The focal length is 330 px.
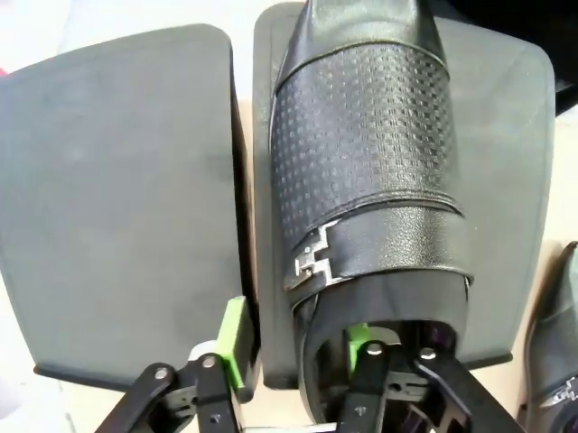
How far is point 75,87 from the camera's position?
16.3 cm

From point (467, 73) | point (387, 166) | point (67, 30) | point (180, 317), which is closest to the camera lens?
point (387, 166)

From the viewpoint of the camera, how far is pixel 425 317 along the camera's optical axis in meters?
0.10

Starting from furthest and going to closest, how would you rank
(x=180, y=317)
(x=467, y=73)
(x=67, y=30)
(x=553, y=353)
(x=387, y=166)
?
(x=67, y=30), (x=553, y=353), (x=180, y=317), (x=467, y=73), (x=387, y=166)

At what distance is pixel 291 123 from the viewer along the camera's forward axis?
14.5cm

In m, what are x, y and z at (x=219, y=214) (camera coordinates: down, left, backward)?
(-0.005, 0.041, -0.185)

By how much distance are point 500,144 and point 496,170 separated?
0.057 feet

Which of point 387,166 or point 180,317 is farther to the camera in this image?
point 180,317

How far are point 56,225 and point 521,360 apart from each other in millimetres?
462

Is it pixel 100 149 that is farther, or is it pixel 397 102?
pixel 100 149

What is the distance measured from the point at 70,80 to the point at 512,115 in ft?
0.94

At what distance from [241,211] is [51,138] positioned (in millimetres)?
140

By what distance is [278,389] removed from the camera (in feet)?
0.72

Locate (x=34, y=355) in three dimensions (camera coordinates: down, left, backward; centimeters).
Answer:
(12.1, 23.2, -21.3)

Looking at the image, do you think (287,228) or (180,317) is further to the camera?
(180,317)

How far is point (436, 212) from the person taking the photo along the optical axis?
111 mm

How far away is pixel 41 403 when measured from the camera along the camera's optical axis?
285 mm

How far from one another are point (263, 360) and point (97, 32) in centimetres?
37.5

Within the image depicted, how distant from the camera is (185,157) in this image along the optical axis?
0.18m

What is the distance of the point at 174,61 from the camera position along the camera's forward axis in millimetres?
162

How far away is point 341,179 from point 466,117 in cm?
11.1

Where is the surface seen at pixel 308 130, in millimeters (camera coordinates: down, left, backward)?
(-40, -7, -136)

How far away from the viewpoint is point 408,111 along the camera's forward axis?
0.13m
